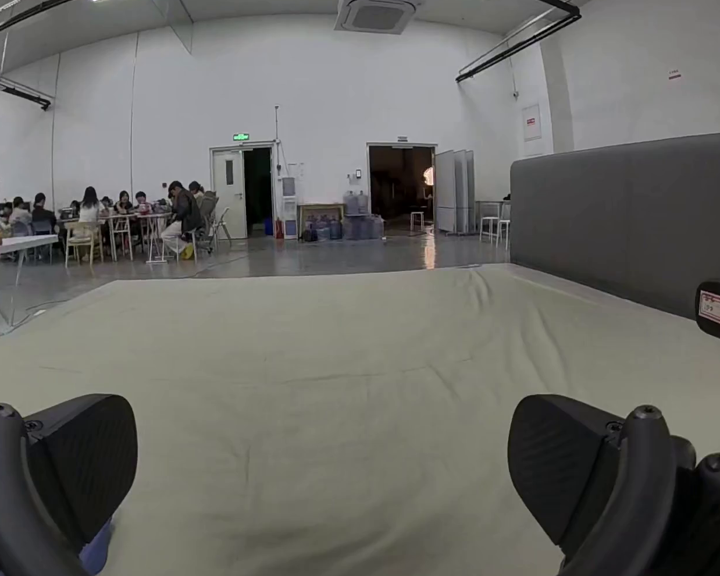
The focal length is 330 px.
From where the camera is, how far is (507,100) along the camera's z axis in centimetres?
711.4

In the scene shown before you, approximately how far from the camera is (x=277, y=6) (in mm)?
5155

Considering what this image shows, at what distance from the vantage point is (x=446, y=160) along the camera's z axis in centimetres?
661.9

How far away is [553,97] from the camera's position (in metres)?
6.057

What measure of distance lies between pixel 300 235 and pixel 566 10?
6337 millimetres

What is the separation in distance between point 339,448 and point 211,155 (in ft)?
23.650

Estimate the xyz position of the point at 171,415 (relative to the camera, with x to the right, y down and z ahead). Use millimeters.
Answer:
(-296, 220, 460)

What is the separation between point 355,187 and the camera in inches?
274.68

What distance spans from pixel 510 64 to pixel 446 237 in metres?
5.301

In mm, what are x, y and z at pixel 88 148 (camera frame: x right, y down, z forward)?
(-6234, -3023, 5358)

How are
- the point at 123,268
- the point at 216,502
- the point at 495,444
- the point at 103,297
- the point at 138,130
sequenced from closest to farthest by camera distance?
the point at 216,502
the point at 495,444
the point at 103,297
the point at 123,268
the point at 138,130

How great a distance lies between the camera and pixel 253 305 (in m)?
1.033

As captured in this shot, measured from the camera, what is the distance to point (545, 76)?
5.915 m

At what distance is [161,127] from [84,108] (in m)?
2.289

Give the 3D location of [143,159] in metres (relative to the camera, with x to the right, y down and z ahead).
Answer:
(-4.730, -2.711, 5.790)

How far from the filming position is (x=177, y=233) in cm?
427.0

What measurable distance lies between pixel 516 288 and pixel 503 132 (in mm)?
7898

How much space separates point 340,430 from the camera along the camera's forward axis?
47.2 cm

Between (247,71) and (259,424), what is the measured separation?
7555mm

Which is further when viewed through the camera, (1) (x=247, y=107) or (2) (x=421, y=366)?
(1) (x=247, y=107)

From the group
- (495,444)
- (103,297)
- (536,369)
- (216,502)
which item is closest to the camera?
(216,502)

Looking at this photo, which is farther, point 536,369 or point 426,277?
point 426,277
